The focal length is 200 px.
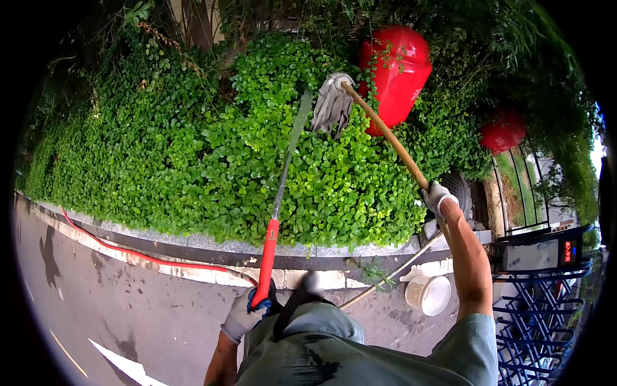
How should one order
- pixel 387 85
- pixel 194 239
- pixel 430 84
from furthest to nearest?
1. pixel 430 84
2. pixel 194 239
3. pixel 387 85

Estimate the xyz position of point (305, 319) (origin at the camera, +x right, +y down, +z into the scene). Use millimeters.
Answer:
(-18, 306, 446)

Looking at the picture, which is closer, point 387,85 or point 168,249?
point 387,85

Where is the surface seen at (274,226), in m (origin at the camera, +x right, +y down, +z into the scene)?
(-0.097, 0.066, 0.491)

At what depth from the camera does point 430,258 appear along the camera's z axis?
1.390 meters

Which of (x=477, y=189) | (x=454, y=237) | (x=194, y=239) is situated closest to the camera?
(x=454, y=237)

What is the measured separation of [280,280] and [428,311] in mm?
1086

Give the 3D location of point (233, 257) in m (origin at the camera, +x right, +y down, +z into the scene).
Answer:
(-0.531, 0.382, 1.221)

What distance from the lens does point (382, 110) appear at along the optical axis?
1107 mm

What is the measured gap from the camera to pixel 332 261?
4.286 ft

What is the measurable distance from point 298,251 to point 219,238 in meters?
0.503

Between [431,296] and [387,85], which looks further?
[431,296]

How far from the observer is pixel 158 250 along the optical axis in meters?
1.137

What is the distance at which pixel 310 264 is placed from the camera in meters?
1.291

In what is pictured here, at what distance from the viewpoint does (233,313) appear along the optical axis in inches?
14.40

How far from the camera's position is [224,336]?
1.105 feet

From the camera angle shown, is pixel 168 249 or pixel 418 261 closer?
pixel 168 249

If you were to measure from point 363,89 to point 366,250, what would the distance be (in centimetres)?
105.4

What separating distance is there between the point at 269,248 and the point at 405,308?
1374 millimetres

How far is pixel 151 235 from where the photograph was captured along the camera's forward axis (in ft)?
3.504

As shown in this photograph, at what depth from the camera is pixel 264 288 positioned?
40.8cm

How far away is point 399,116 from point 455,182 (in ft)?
3.081

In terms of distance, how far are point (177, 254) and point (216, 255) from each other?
33.7 cm
